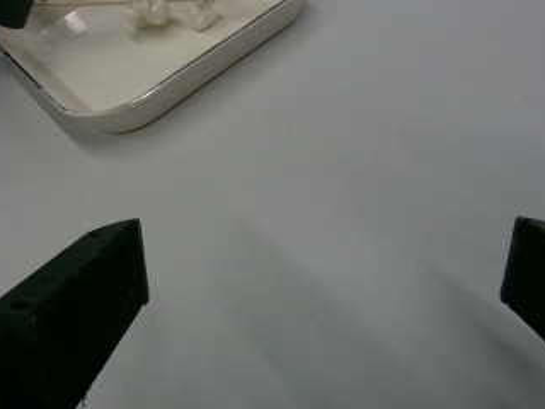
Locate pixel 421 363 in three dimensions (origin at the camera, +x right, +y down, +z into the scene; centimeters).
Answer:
(4.2, 4.5, 10.2)

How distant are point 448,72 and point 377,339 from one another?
126 millimetres

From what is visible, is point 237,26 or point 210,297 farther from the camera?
point 237,26

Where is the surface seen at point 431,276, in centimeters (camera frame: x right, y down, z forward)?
(5.0, 2.3, 11.5)

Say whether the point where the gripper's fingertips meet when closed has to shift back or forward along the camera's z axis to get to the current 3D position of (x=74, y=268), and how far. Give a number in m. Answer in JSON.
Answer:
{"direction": "back", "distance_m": 0.044}

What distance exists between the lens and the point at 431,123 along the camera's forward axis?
0.150 meters

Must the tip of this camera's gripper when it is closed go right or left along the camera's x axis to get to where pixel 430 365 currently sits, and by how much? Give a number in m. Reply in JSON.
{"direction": "right", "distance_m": 0.030}

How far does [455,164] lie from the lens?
137 mm

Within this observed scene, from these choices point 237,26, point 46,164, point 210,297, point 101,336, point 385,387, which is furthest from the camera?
point 237,26

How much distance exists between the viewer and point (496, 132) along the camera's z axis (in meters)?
0.142

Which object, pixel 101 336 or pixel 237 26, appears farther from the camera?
pixel 237 26

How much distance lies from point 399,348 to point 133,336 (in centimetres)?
8.3

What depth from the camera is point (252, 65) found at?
19.1cm

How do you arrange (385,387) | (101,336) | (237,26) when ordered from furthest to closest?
1. (237,26)
2. (385,387)
3. (101,336)

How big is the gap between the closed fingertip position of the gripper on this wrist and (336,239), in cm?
1.9

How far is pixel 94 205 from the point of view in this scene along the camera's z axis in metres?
0.155

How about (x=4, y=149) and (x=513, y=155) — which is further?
(x=4, y=149)

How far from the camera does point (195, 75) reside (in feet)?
0.570

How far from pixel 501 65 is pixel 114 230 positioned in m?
0.174

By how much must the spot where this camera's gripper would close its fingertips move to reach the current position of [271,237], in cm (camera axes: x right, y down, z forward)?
(-1.4, 0.5, 2.1)

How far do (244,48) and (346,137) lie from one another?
0.075 metres

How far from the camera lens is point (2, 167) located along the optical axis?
0.178m

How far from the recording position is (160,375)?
11.2 centimetres

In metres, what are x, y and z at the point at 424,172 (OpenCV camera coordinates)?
(0.057, -0.012, 0.137)

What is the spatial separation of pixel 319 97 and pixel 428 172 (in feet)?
0.202

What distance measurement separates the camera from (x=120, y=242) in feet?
0.266

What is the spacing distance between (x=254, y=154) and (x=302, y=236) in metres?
0.045
